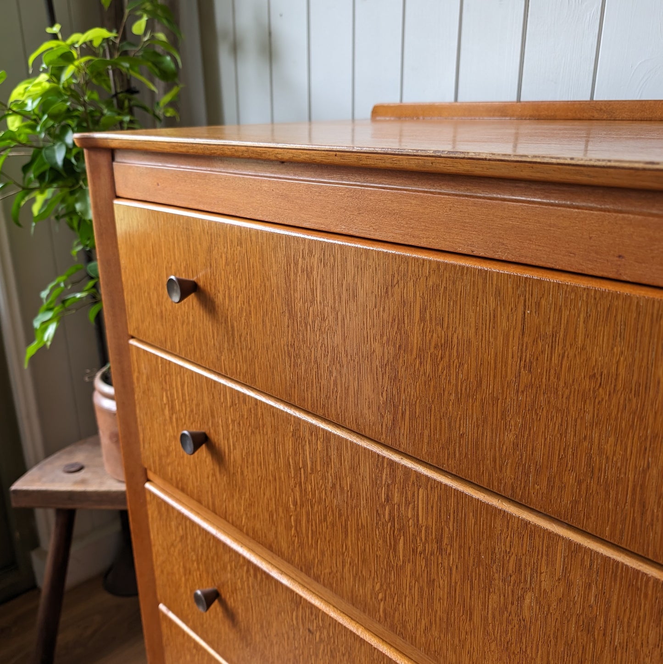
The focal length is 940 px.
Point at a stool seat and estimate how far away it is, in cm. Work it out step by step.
Pixel: (70, 481)
Opposite edges: (12, 486), (123, 482)
Apparent size = √((123 − 12)² + (486 − 482)²) = 111 px
Physical size ≈ 17.5 cm
Depth = focal length × physical size ÷ apparent size = 940 × 17.5 ÷ 111 = 148.2 cm
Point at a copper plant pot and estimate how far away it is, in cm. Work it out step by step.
Pixel: (108, 425)
Opposite edges: (100, 370), (116, 478)
Apparent size = √((116 − 100)² + (478 − 370)²) = 109 px
Physical size ≈ 16.9 cm
Depth = focal length × physical size ÷ apparent size = 940 × 16.9 ÷ 109 = 145.7 cm
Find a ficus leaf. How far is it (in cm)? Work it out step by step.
Pixel: (96, 36)
Opposite edges: (76, 42), (116, 32)
Apparent size = √((116 − 76)² + (42 − 32)²) = 41 px
Physical size ≈ 5.8 cm
Depth = focal length × physical size ÷ apparent size = 940 × 5.8 ÷ 41 = 133.0 cm
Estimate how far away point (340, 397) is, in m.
0.948
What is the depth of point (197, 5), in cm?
152.7
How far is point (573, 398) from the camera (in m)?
0.831
